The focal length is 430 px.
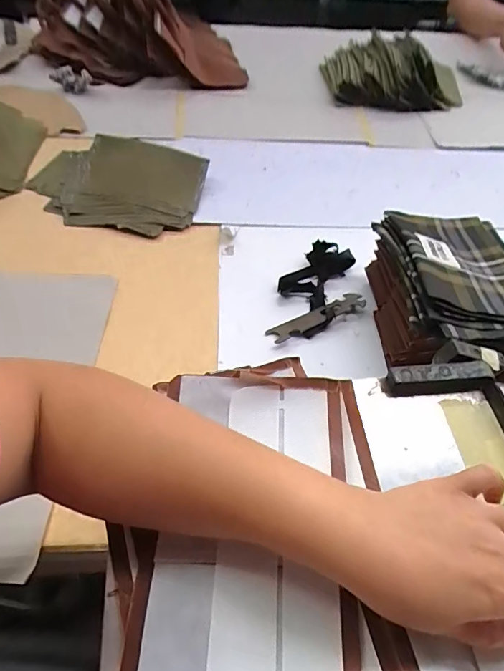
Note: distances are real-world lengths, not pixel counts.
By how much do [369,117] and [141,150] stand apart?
45.5 cm

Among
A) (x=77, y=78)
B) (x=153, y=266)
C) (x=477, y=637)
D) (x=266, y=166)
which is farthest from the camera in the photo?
(x=77, y=78)

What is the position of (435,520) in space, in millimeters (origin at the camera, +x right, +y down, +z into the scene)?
(96, 97, 223)

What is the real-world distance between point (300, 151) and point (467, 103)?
402mm

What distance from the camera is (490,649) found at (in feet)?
0.746

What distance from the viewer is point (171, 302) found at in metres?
0.568

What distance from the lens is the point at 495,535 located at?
224mm

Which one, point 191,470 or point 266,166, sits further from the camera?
point 266,166

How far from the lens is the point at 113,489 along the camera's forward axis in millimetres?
240

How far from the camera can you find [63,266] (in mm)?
637

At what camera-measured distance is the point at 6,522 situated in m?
0.385

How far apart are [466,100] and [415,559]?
3.144ft

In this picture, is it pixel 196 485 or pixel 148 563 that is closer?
pixel 196 485

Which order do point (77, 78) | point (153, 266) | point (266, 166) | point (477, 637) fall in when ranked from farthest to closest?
point (77, 78), point (266, 166), point (153, 266), point (477, 637)

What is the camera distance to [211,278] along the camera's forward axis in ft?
1.869

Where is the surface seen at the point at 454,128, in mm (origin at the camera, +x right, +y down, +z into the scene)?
(392, -399, 830)

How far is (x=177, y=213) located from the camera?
665mm

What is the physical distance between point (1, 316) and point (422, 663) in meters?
0.594

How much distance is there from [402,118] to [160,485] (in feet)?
2.800

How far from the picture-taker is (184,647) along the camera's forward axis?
0.226 meters

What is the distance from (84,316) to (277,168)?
1.311ft

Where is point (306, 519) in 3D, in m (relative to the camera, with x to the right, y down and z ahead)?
(0.027, 0.093, 0.214)

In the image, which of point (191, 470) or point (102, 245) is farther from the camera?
point (102, 245)
